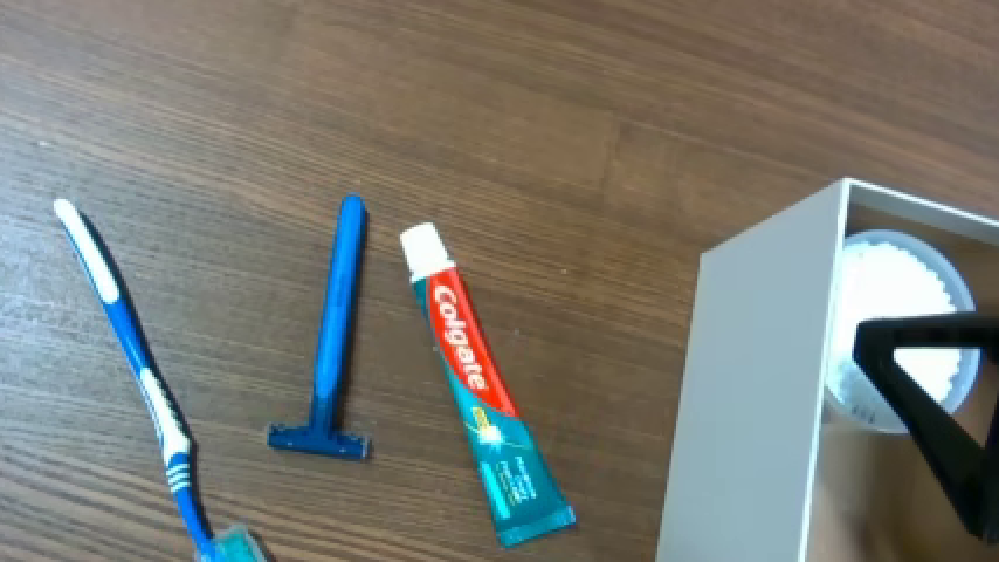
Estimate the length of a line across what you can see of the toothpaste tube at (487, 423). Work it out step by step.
True size ≈ 13.8 cm
Edges: (403, 248), (541, 535)
Size in pixels = sqrt((541 - 403)^2 + (535 - 248)^2) = 318 px
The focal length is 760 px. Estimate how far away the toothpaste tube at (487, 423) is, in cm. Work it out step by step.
Distance = focal length * true size / size in pixels = 760 * 13.8 / 318 = 33.0 cm
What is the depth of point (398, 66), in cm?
35.5
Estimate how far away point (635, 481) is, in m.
0.353
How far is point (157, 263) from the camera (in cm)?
32.3
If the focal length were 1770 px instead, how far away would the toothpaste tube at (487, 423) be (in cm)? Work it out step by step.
Distance = focal length * true size / size in pixels = 1770 * 13.8 / 318 = 76.8 cm
